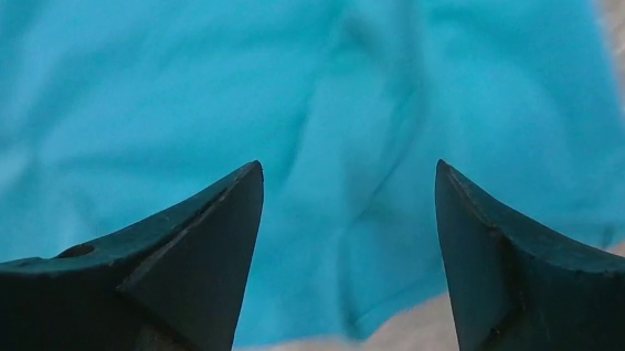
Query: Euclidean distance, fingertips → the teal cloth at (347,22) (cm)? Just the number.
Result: 10.1
